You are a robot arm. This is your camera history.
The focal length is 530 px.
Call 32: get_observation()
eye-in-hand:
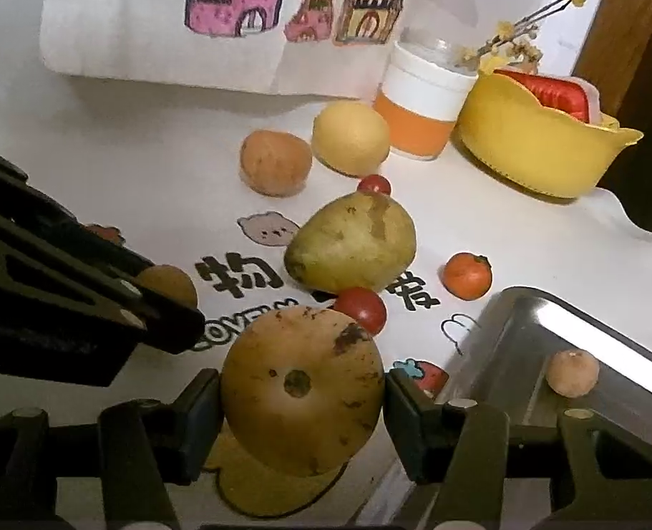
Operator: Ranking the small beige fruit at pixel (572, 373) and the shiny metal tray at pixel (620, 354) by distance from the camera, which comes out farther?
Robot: The shiny metal tray
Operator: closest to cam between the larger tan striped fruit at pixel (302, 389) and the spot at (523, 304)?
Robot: The larger tan striped fruit at pixel (302, 389)
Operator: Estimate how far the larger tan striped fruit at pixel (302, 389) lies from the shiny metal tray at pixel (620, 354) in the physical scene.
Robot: 26.3 cm
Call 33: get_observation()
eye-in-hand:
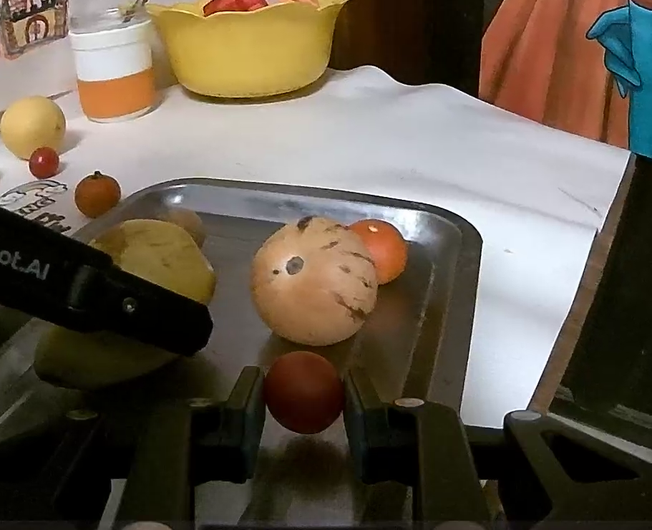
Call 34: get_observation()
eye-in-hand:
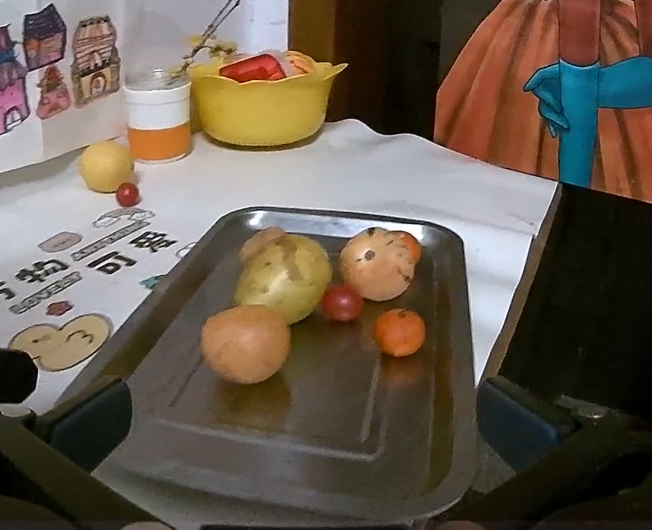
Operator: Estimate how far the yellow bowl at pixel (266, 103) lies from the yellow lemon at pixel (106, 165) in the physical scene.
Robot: 20.9 cm
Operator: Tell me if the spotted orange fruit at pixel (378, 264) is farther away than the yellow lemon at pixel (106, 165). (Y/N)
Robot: N
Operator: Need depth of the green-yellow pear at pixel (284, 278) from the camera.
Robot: 31.7 cm
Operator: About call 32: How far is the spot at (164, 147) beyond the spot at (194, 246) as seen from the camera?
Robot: 7.5 cm
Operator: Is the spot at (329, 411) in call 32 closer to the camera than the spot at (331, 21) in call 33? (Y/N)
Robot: Y
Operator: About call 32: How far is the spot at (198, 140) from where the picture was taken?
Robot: 37.8 cm
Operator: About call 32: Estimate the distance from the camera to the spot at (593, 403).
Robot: 26.9 cm
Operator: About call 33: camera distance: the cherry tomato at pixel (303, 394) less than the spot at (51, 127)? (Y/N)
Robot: Y
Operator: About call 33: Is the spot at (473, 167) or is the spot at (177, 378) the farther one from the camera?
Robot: The spot at (473, 167)
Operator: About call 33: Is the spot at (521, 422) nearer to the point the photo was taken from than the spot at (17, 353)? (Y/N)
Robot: Y
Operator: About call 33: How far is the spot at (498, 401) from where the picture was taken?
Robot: 19.1 cm
